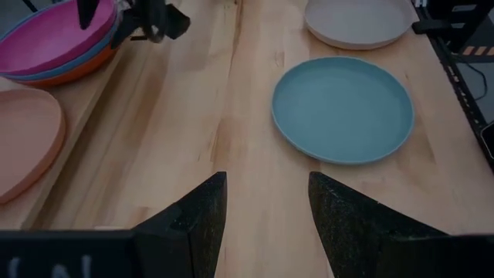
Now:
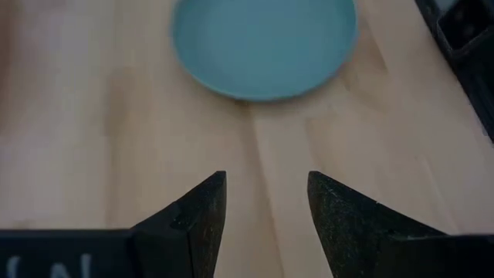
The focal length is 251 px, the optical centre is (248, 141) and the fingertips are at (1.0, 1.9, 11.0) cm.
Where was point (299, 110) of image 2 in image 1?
[358, 175]
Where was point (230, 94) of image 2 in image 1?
[303, 150]
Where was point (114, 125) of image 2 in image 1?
[218, 155]
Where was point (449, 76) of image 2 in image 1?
[490, 176]
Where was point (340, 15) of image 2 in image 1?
[400, 111]
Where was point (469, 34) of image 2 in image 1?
out of view
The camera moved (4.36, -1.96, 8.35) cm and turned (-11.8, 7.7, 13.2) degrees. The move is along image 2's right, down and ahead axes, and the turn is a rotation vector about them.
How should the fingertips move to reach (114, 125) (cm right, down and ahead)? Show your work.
In image 1: (218, 155)
Lens distortion: small
Without the rotation = (218, 155) rotated by (11.8, -7.7, -13.2) degrees = (181, 114)
Parallax in x = 181 − 114 = 67 px
Pixels from centre = 181 − 248 = -67 px
Depth = (focal length × move right − pixels from centre × move ahead) / parallax = (251 × 4.36 − (-67) × 8.35) / 67 = (1094.36 − (-559.45)) / 67 = 1653.81 / 67 = 24.7 cm
Right of the camera ≈ -13.4 cm
Down from the camera ≈ -1.6 cm
Offset = (right, down, depth) − fingertips = (-13.4, -1.6, 24.7) − (1.0, 1.9, 11.0) = (-14.4, -3.5, 13.7) cm
Between the fingers? no
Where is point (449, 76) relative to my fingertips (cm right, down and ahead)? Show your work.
In image 1: (490, 176)
Lens distortion: small
Without the rotation = (490, 176) rotated by (11.8, -7.7, -13.2) degrees = (431, 76)
Parallax in x = 431 − 449 = -18 px
Pixels from centre = 431 − 248 = 183 px
Depth = (focal length × move right − pixels from centre × move ahead) / parallax = (251 × 4.36 − 183 × 8.35) / (-18) = (1094.36 − 1528.05) / (-18) = -433.69 / (-18) = 24.1 cm
Right of the camera ≈ 19.6 cm
Down from the camera ≈ -6.4 cm
Offset = (right, down, depth) − fingertips = (19.6, -6.4, 24.1) − (1.0, 1.9, 11.0) = (18.6, -8.3, 13.1) cm
Between the fingers? no
